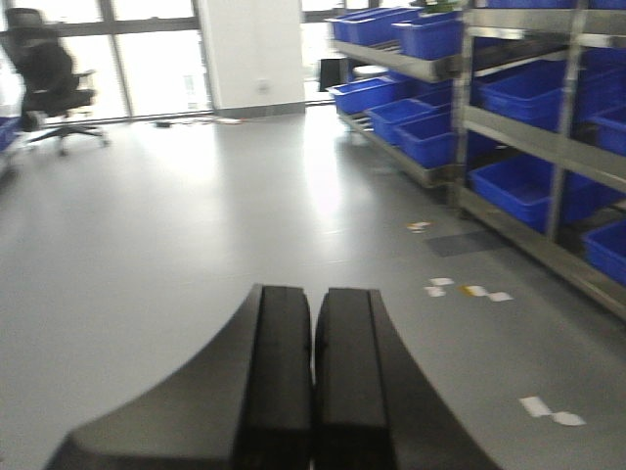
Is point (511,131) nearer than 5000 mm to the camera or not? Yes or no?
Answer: yes
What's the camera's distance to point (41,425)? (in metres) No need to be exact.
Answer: 1.35 m
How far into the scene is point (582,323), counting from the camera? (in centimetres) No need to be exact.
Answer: 160 cm
